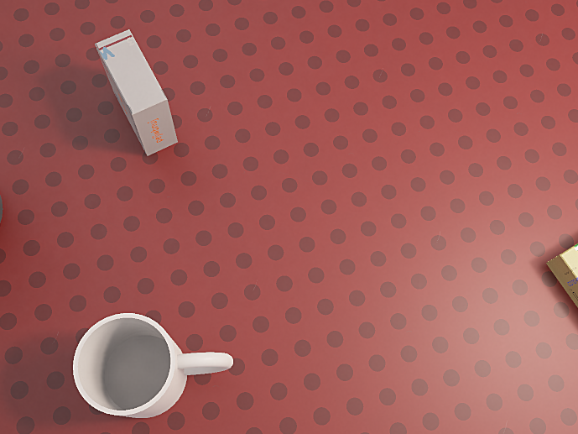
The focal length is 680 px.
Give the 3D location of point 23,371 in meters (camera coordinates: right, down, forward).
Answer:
(-0.202, 0.118, 0.521)

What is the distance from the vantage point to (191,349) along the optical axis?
1.747ft

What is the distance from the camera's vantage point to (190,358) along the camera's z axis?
0.454m

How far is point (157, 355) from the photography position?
1.725 ft

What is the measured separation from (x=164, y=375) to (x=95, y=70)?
27.3 centimetres

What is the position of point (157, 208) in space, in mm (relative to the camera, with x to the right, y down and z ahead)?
(-109, -7, 566)

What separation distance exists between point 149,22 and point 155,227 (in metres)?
0.194

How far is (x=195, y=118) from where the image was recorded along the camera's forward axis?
0.592 metres

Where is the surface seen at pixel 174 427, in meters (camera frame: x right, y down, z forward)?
(-0.087, 0.159, 0.514)

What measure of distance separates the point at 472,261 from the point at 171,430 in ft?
0.910

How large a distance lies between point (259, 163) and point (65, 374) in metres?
0.230

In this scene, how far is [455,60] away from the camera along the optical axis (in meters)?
0.625

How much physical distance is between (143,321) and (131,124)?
0.194 m

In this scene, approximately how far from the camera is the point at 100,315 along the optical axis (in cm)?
53.7

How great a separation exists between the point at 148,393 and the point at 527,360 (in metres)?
0.300

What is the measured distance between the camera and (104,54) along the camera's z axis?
51.7cm

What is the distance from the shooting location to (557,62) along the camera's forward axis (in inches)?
24.80

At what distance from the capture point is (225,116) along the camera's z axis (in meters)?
0.595
